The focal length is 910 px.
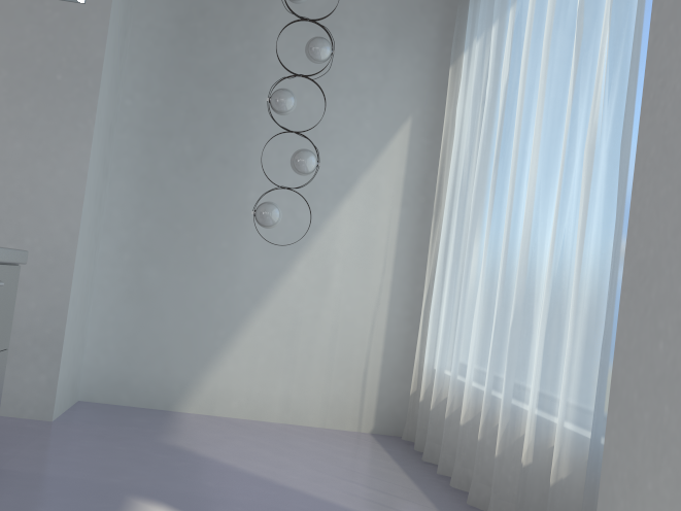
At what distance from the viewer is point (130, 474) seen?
3993 millimetres

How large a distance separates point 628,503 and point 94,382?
4076 millimetres

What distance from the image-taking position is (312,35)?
6.10 metres

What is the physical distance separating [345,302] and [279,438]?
1.09m

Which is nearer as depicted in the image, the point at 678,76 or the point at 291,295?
the point at 678,76

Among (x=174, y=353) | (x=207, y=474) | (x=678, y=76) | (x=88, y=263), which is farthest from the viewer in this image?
(x=174, y=353)

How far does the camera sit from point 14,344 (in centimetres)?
500

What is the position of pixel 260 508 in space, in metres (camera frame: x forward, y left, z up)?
(3.69, 0.32, -1.02)

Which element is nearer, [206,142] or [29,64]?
[29,64]

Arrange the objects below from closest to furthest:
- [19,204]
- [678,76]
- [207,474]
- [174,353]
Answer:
[678,76] < [207,474] < [19,204] < [174,353]

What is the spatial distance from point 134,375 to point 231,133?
170 centimetres

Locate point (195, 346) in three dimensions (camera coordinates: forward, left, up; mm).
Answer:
(5962, 948, -594)

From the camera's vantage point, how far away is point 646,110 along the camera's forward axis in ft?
9.17

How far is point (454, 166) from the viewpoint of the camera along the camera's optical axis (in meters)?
5.51

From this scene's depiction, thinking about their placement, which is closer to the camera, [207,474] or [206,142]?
[207,474]

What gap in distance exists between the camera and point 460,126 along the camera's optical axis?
5527 mm

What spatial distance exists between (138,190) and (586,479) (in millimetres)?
3833

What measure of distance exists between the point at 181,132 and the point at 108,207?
26.9 inches

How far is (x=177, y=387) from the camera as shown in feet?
19.5

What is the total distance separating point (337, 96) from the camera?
6114 millimetres

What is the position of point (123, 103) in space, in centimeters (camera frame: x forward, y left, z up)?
(594, 142, 99)

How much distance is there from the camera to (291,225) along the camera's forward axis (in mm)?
6054

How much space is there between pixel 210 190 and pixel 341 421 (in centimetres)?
176
